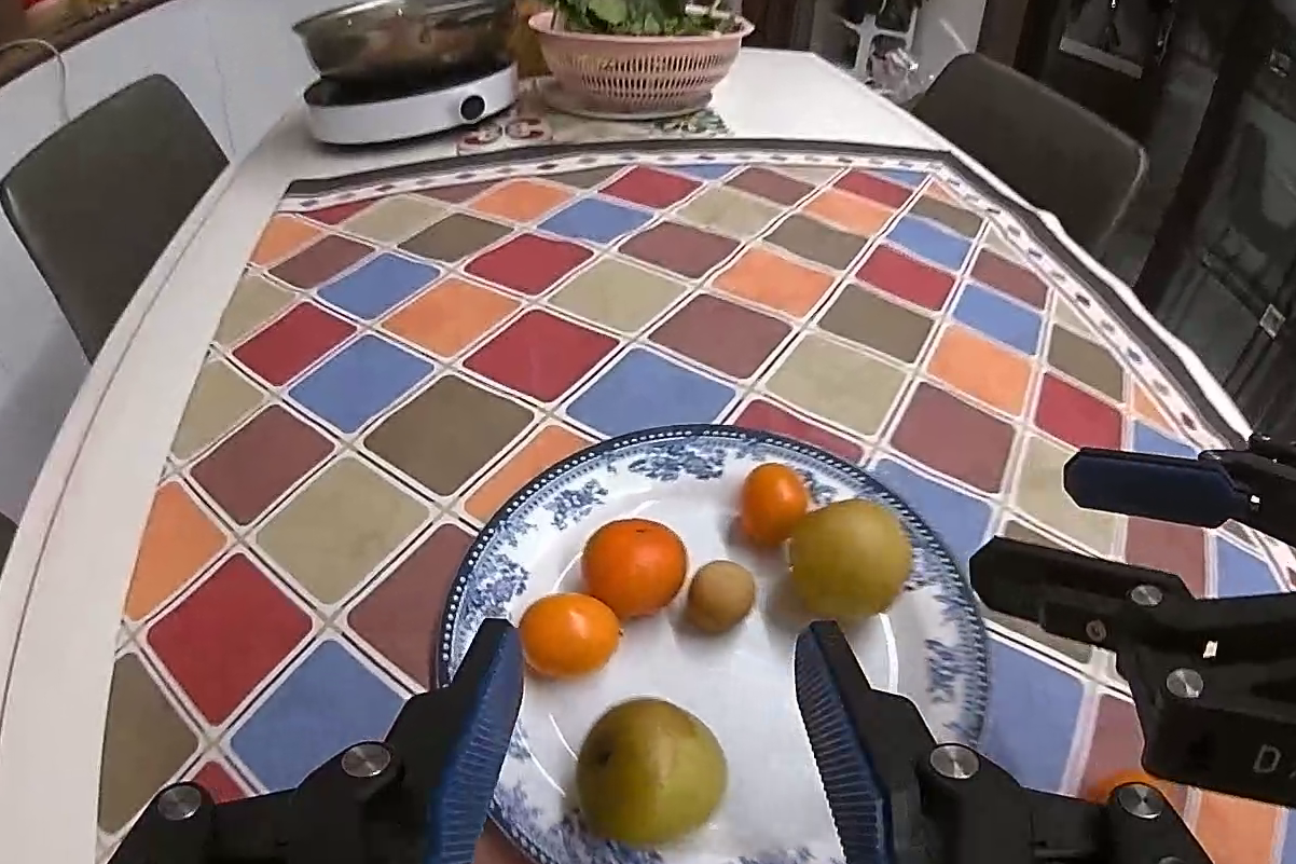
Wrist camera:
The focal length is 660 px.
Operator: If the white cooker's image x-coordinate (increasing rightward) were mistakenly reported using the small brown fruit at (721, 594)'s, would the value be too small or too large?
1. too large
2. too small
Robot: 1.
Operator: In the camera's view, which way would the white cooker need to slide to line up with the small brown fruit at (721, 594): left or right?
1. right
2. left
Robot: 1.
Operator: When painting this scene from back to front, would the small brown fruit at (721, 594) be painted before the white cooker?
1. yes
2. no
Robot: 2.
Operator: Moving straight from the camera at a steady speed, which of the white cooker or the small brown fruit at (721, 594) would be reached later?
1. the white cooker
2. the small brown fruit
Robot: 1.
Operator: Before grasping, the arm should get the blue-and-white plate at (946, 661) into the image centre. Should the camera yaw right or left?
1. right
2. left
Robot: 1.
